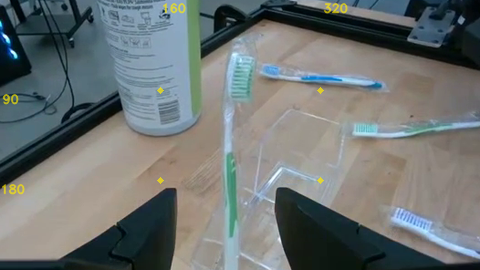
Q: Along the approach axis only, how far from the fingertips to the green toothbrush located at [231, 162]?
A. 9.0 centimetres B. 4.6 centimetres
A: A.
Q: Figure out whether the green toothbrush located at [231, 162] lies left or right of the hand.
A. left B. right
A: B.
